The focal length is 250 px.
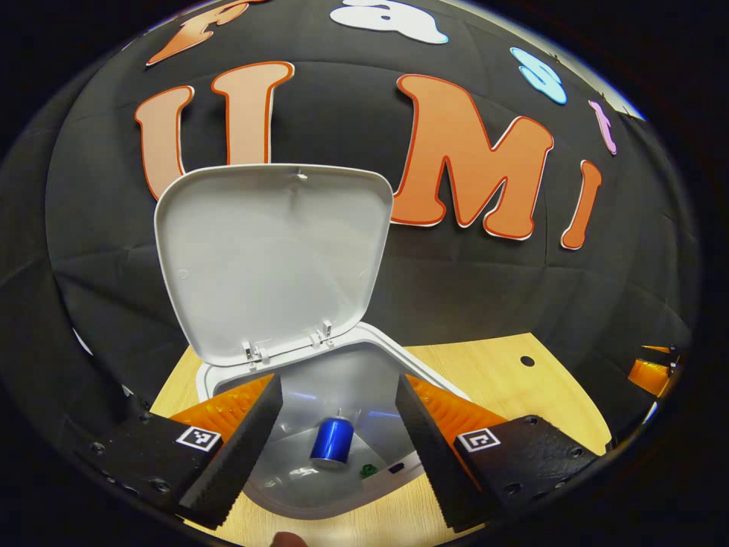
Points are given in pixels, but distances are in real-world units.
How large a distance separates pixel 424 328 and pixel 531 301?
379 millimetres

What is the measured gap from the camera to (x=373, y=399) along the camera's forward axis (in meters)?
0.331

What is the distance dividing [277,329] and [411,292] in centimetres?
34.7

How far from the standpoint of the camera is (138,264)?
359 millimetres

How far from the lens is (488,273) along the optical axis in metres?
0.532

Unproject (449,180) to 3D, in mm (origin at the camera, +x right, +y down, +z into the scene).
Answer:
(155, -187, 387)

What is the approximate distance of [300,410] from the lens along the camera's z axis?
1.078 ft

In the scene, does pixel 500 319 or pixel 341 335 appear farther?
pixel 500 319

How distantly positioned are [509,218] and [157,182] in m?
0.702

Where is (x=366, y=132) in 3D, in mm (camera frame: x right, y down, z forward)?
(10, -252, 325)

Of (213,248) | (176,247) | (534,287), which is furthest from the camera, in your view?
(534,287)

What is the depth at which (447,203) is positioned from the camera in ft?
1.351

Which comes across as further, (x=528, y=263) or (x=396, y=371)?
(x=528, y=263)

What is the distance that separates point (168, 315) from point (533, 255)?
969mm

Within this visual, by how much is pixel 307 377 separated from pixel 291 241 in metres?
0.217

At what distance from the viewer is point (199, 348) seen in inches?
7.13

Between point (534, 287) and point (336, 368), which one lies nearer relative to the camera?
point (336, 368)

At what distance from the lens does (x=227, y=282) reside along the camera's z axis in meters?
0.178

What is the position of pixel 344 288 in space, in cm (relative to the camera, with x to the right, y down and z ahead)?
(-2.3, 1.9, 27.3)

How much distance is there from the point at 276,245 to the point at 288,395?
0.248 metres

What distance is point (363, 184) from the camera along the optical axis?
0.211 m

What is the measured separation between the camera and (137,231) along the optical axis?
1.075ft

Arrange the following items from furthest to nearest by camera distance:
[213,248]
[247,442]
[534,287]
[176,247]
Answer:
[534,287] → [213,248] → [176,247] → [247,442]
